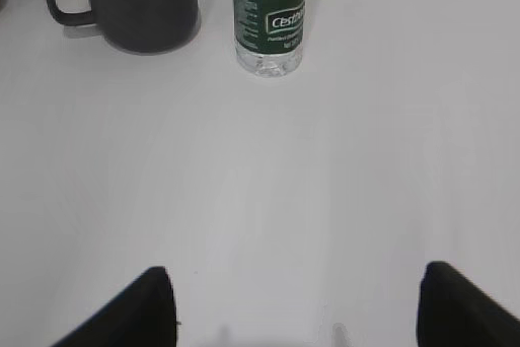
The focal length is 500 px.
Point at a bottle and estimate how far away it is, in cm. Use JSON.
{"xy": [268, 0], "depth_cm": 36.1}
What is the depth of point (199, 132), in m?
0.39
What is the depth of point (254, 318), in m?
0.30
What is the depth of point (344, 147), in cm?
37.9
